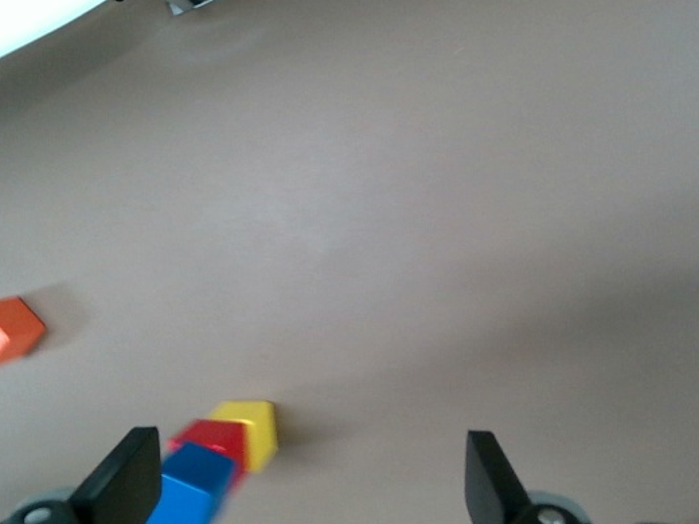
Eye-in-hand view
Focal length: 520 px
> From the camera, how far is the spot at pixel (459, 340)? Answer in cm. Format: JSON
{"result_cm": 46.9}
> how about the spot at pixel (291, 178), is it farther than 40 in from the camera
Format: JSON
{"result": false}
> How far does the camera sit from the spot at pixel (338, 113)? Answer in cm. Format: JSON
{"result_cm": 47.0}
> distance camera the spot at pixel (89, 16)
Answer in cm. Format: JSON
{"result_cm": 51.1}
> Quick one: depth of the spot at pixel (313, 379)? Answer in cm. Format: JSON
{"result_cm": 50.1}
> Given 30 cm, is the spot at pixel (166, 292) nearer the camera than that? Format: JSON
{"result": false}
